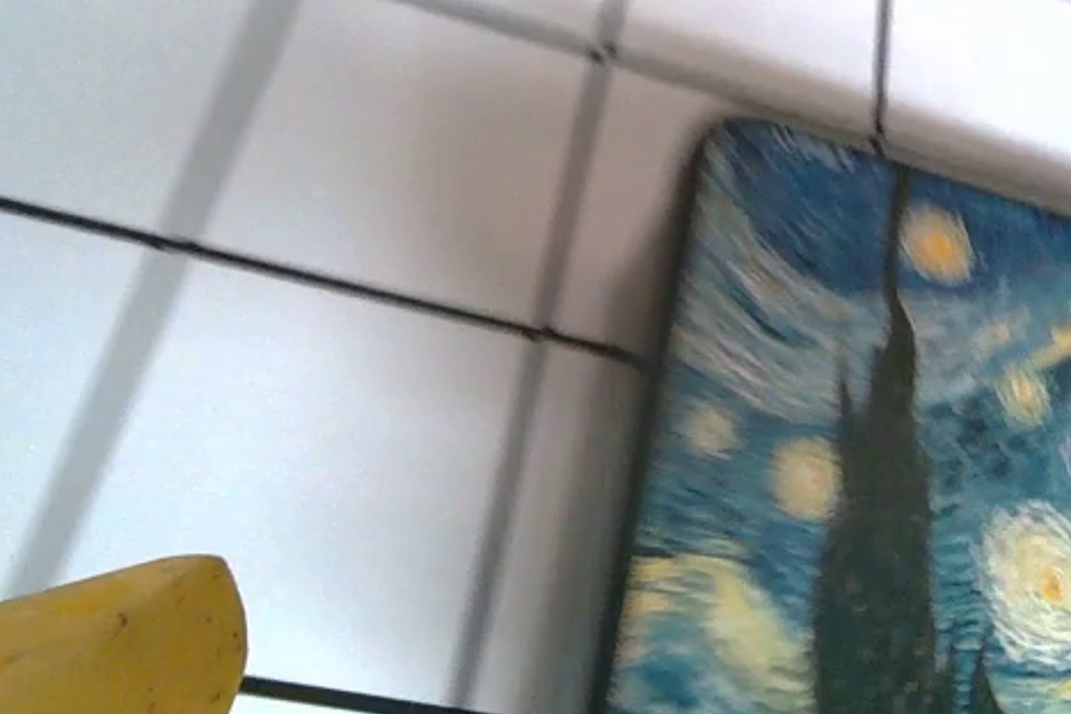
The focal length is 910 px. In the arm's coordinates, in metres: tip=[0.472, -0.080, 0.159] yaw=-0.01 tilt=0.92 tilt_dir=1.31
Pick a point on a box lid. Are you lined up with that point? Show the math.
Box lid: pixel (976, 522)
Spot straight below the gripper: (497, 646)
Error right in the image ≈ 0.082 m
Error up in the image ≈ 0.022 m
Image right, in the arm's axes = (cos(yaw), sin(yaw)) = (cos(-0.01), sin(-0.01)) = (1.000, -0.010)
Image up, in the arm's axes = (-sin(yaw), cos(yaw)) = (0.010, 1.000)
Move = error right × image right + error up × image up = 0.082 × (1.000, -0.010) + 0.022 × (0.010, 1.000) = (0.082, 0.021) m
New position = tip + move = (0.472, -0.080) + (0.082, 0.021) = (0.554, -0.059) m
Length of the move = √(0.082² + 0.021²) = 0.085 m
Lined up (within 0.02 m)? 0.085 ≥ 0.02, so no
